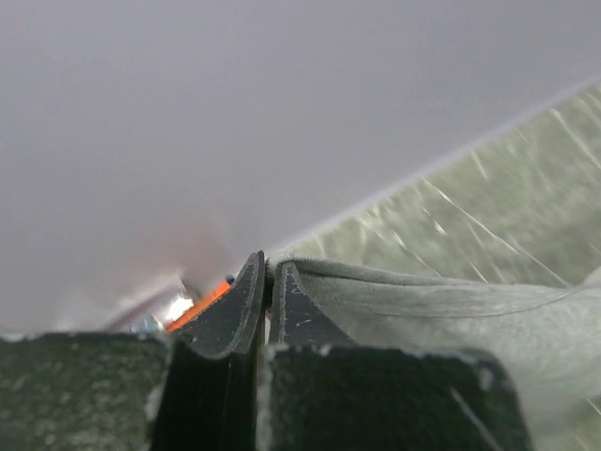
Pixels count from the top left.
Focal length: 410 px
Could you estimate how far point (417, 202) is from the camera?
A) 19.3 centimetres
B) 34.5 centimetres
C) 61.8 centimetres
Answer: C) 61.8 centimetres
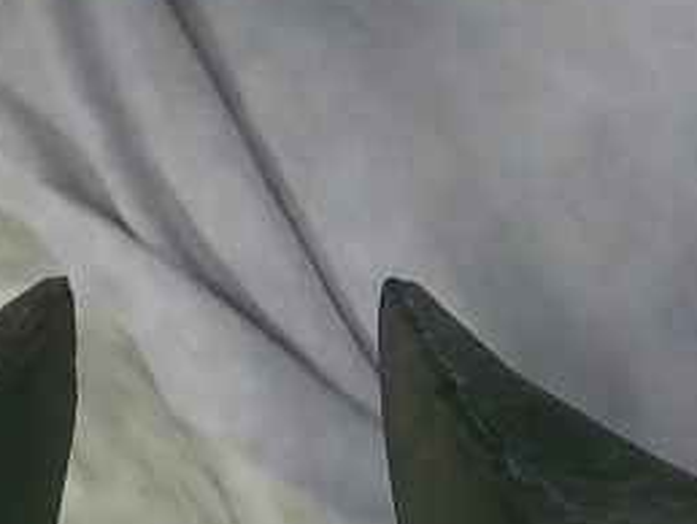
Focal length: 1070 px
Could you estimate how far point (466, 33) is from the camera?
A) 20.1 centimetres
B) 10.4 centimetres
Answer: A) 20.1 centimetres
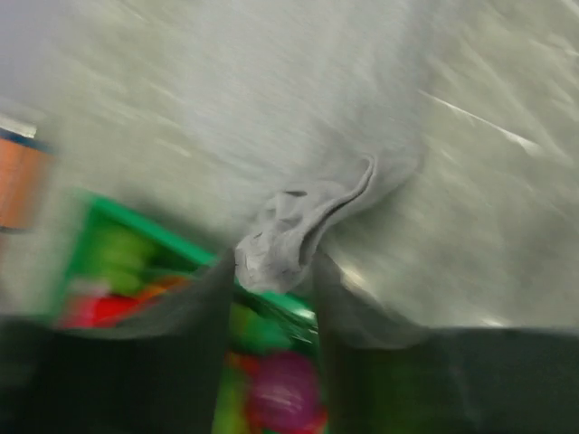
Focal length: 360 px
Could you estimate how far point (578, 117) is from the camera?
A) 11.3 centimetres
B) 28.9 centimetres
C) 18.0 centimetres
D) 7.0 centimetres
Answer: B) 28.9 centimetres
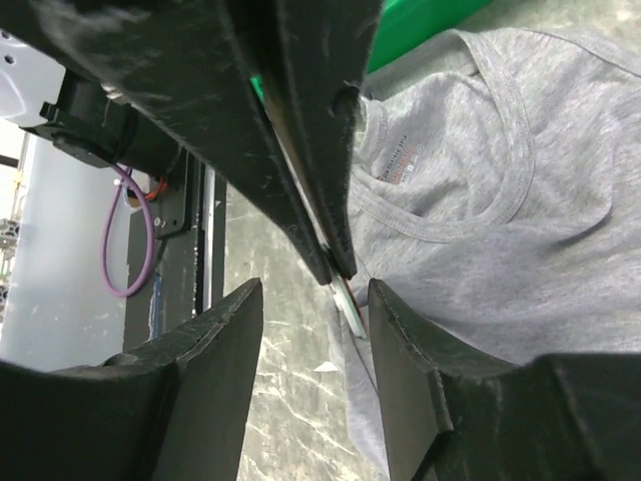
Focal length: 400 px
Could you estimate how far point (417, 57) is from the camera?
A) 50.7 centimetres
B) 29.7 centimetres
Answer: B) 29.7 centimetres
